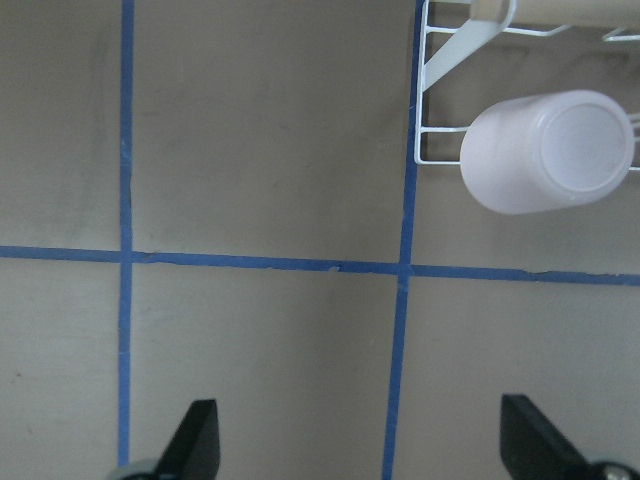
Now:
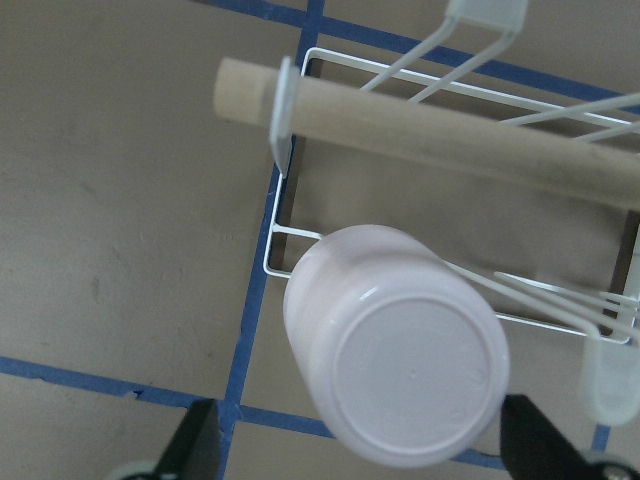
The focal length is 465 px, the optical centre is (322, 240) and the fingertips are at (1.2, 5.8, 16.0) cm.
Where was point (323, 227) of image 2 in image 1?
[452, 124]
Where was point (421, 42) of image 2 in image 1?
out of view
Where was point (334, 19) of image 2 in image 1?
out of view
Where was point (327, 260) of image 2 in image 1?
[502, 116]
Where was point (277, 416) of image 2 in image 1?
[438, 269]
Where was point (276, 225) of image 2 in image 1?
[422, 127]
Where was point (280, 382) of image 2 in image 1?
[437, 243]
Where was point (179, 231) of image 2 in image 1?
[350, 146]
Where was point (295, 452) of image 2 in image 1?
[454, 292]
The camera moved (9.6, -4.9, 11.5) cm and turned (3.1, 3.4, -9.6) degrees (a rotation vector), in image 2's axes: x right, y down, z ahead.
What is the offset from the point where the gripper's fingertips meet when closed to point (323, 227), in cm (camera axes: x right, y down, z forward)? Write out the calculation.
In image 1: (452, 124)
Lens distortion: small
Corrected for the turn = (452, 124) rotated by (-3.1, -3.4, 9.6) degrees = (437, 172)
Disparity in x = 437 − 323 = 114 px
Pixels from centre = 437 − 322 = 115 px
Depth = (focal length × move right − pixels from centre × move ahead) / disparity = (465 × 9.6 − 115 × 11.5) / 114 = (4464 − 1322.5) / 114 = 3141.5 / 114 = 27.6 cm
Right of the camera = (x − centre x) × depth / focal length = (323 − 322) × 27.6 / 465 = 0.1 cm
Down from the camera = (y − centre y) × depth / focal length = (227 − 240) × 27.6 / 465 = -0.8 cm
From the fingertips = (right, down, depth) − fingertips = (0.1, -0.8, 27.6) − (1.2, 5.8, 16.0) = (-1.1, -6.6, 11.6) cm
Between the fingers? no
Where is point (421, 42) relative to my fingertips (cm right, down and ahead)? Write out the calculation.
In image 1: out of view, so can't triangulate
Depth ≈ 27.5 cm
Right of the camera = (x − centre x) × depth / focal length = (421 − 322) × 27.5 / 465 = 5.9 cm
Down from the camera = (y − centre y) × depth / focal length = (42 − 240) × 27.5 / 465 = -11.7 cm
From the fingertips = (right, down, depth) − fingertips = (5.9, -11.7, 27.5) − (1.2, 5.8, 16.0) = (4.7, -17.5, 11.5) cm
Between the fingers? no
